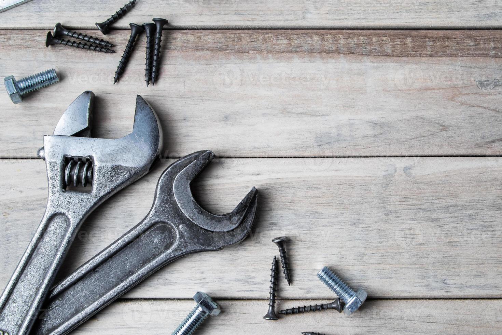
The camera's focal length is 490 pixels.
How far does the camera sit from the silver hex bolt at (28,84) (m)?
=> 0.258m
Give me the direct distance from pixel (348,48) to the black screw at (75,44). (in m)
=> 0.147m
Judging from the image, how far is pixel (304,179) from the silver hex bolt at (28,84) (m)?
=> 0.153m
what is distance of the black screw at (75,44) to the camera
(in m)
=> 0.263m
Guess how far pixel (304,179) is from the lens. (in m)
=> 0.265m
Let me know the depth of pixel (416,90). (in m)
=> 0.270m
Report the point-to-point distance between pixel (416,90) and pixel (331,222). (in m)
=> 0.086m
